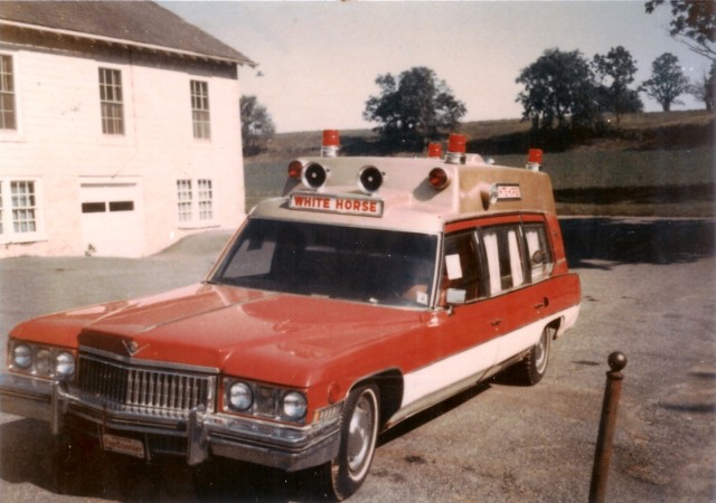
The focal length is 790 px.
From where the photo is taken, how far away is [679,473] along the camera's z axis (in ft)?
18.6

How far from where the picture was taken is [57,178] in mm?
20141

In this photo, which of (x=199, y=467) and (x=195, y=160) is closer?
(x=199, y=467)

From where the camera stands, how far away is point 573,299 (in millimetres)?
8586

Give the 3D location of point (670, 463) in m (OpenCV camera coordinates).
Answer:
(2.31, 1.57, 5.86)

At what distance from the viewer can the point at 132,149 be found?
72.1ft

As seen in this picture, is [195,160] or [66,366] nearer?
[66,366]

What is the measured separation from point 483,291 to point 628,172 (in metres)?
44.7

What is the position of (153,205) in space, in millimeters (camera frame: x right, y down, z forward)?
(-5862, -1333, 22734)

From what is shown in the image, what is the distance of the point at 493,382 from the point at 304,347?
13.1ft

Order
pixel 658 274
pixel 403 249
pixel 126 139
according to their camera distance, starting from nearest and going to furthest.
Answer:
pixel 403 249, pixel 658 274, pixel 126 139

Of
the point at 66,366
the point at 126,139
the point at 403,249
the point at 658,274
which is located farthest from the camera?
the point at 126,139

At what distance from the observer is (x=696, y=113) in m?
60.2

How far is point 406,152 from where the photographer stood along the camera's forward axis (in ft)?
142

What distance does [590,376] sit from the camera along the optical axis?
851 centimetres

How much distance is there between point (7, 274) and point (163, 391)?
1300 cm

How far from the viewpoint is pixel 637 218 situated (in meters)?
30.5

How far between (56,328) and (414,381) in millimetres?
2376

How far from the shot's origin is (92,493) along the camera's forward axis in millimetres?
4957

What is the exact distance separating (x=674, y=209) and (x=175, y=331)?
31.0 m

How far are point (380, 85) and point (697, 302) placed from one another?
36.9 meters

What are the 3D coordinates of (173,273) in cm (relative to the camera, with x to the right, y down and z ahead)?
(-389, 46, 1675)
